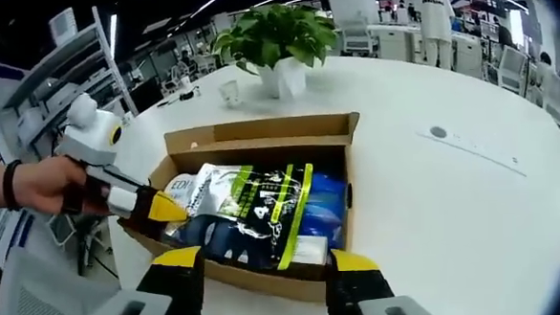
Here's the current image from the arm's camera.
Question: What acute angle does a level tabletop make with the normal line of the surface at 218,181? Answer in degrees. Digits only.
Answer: 87

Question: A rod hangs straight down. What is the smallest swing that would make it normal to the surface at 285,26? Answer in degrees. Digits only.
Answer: 88

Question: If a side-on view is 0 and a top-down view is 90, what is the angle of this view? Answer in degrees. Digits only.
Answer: 36

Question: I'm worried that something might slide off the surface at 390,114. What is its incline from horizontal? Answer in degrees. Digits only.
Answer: 0

